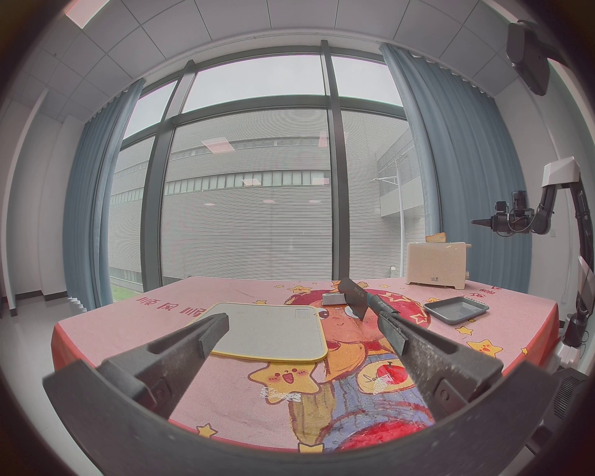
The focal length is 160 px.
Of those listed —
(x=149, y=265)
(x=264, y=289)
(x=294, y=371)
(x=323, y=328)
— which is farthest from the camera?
(x=149, y=265)

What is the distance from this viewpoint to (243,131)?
1.083 m

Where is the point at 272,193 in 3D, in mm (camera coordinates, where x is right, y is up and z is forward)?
(-161, 284, 1059)

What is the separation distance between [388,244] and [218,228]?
1.177 metres

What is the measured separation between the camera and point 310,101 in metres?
1.026

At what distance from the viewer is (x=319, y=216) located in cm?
104.2

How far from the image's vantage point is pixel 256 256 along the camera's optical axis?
105.5 centimetres

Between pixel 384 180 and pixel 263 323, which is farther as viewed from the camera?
pixel 384 180

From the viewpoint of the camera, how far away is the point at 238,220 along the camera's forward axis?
1066 mm

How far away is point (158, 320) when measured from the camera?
250 mm

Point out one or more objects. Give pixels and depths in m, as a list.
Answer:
- cutting board (267, 331): 0.267 m

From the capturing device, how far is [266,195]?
1061 mm

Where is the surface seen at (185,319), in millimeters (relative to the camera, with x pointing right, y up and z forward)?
(-235, -178, 277)

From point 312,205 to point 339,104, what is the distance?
77.2 cm

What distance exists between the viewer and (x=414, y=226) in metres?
0.997

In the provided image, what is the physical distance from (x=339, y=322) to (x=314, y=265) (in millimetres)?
733

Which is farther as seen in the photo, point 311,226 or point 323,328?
point 311,226

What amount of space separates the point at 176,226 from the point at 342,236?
3.983ft
